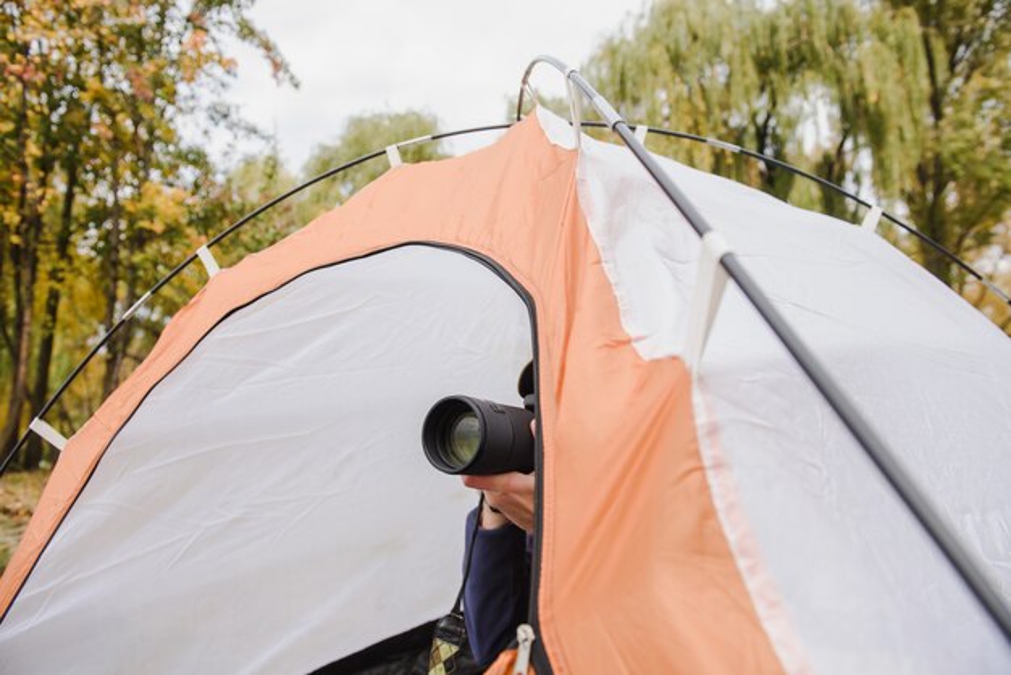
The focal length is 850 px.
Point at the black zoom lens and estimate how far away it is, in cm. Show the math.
Position in the image: (478, 436)
Endpoints: (422, 431), (532, 443)
Apparent span = sqrt((532 - 422)^2 + (443 - 431)^2) = 111 px
Real span: about 12.9 cm
Depth = focal length * real span / apparent span = 850 * 12.9 / 111 = 98.8 cm
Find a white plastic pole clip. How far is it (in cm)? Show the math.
Position in the image: (706, 297)
Endpoints: (693, 375), (717, 233)
Apparent span = sqrt((717 - 693)^2 + (375 - 233)^2) = 144 px
Real span: about 14.1 cm
Depth = focal length * real span / apparent span = 850 * 14.1 / 144 = 83.2 cm
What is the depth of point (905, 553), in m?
0.816
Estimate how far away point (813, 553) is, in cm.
78.5
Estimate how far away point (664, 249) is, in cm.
101.9
